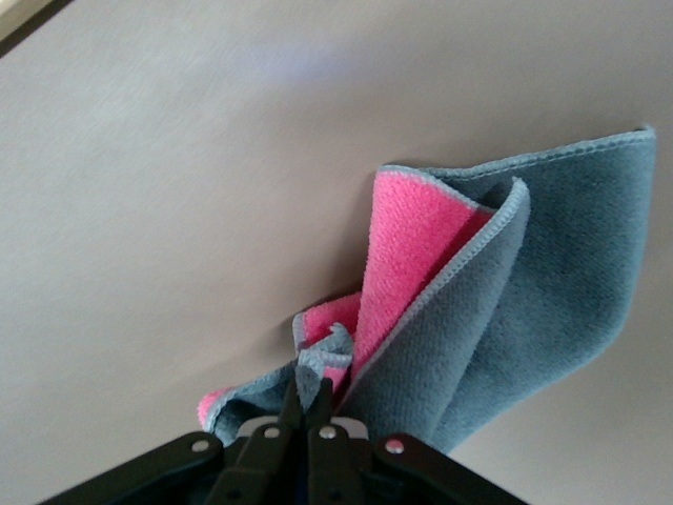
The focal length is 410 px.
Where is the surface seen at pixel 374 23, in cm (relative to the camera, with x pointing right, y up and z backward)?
(1.4, 9.3, -16.3)

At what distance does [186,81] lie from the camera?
16.6 cm

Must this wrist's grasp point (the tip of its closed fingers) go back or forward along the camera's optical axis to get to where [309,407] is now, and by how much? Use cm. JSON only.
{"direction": "back", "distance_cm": 2.7}

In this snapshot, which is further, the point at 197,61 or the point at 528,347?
the point at 528,347

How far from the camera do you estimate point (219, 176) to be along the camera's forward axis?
0.593 ft

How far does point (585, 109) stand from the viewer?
17.9 centimetres

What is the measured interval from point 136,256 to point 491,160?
17.1 cm

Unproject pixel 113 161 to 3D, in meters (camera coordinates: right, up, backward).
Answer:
(-0.098, 0.040, -0.176)

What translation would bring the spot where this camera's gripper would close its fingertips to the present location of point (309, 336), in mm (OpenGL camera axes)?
(-3, 21, -28)

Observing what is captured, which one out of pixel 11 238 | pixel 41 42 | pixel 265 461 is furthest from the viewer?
pixel 11 238

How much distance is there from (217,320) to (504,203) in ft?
0.48

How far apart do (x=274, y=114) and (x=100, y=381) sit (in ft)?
0.55

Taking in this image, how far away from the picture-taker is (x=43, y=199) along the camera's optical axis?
7.07 inches

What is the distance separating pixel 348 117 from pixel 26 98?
0.434 ft

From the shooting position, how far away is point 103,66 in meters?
0.16

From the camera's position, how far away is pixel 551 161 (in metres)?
0.18

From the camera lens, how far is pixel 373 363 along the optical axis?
0.484 feet

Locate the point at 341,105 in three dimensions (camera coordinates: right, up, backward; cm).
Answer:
(0.1, 6.3, -17.3)

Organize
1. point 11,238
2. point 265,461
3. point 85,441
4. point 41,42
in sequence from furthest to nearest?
point 85,441 → point 11,238 → point 41,42 → point 265,461

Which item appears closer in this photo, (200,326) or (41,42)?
(41,42)

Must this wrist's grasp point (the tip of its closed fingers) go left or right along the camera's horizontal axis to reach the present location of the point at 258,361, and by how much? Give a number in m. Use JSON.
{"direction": "left", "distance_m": 0.032}

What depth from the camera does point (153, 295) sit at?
199mm

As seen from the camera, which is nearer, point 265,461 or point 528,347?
point 265,461

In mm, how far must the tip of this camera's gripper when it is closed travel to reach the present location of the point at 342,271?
64

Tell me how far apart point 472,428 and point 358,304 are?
0.09 m

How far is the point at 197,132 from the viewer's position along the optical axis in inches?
6.83

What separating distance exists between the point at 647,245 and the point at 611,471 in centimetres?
15.9
